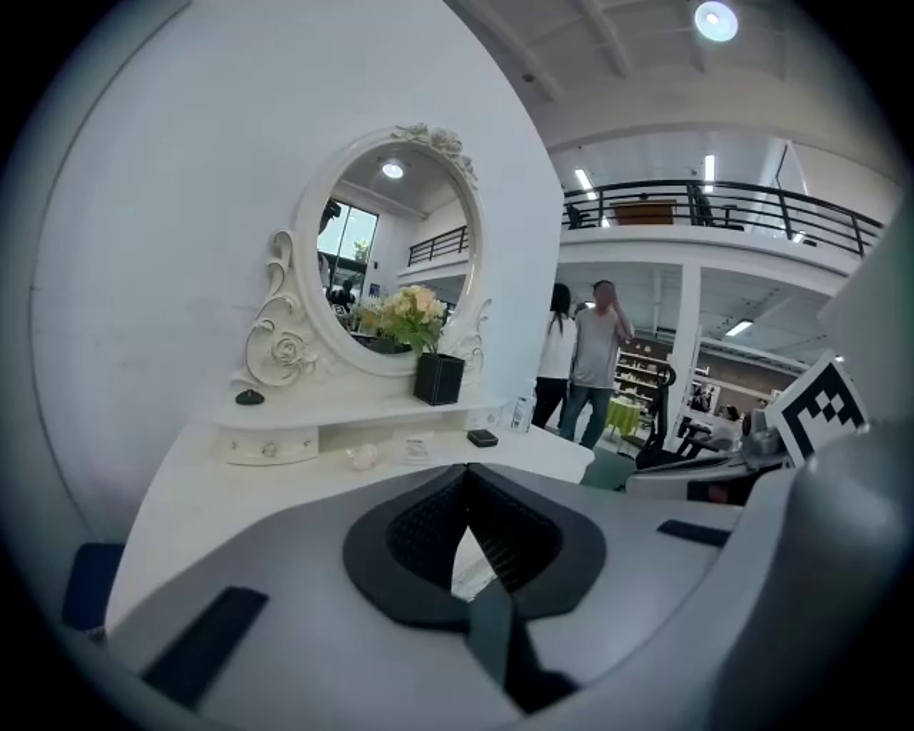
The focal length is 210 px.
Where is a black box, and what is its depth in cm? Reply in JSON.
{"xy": [439, 374], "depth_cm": 50.9}
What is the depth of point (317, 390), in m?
0.429
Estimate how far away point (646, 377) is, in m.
4.295
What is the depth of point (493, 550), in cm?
8.2
